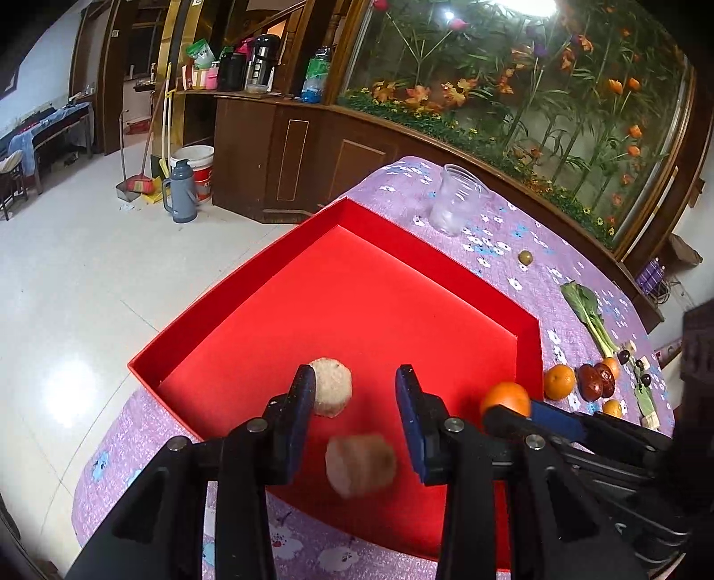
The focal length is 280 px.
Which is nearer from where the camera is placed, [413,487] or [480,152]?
[413,487]

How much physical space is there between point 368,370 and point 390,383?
0.02 m

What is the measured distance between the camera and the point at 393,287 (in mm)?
241

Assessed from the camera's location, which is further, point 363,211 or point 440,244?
point 440,244

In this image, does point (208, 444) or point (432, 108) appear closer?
point (208, 444)

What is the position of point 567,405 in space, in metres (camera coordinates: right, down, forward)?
(0.227, 0.112, 0.213)

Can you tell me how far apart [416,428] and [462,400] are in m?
0.13

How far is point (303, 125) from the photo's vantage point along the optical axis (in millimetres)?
1158

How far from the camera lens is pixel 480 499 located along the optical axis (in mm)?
46

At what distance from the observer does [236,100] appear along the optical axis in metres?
1.03

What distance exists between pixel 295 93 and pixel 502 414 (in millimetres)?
1548

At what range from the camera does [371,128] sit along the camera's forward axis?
113.1 cm

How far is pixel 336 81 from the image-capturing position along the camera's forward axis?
3.385 feet

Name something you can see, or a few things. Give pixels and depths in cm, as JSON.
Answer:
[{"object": "red tray", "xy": [250, 308], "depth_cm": 17.8}, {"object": "beige chunk", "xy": [360, 464], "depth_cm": 11.6}]

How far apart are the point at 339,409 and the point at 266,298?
9.5 cm

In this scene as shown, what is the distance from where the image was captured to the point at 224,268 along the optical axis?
120.7cm

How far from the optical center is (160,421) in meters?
0.11

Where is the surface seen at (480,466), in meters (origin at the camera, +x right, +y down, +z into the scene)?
(0.033, 0.043, 0.057)
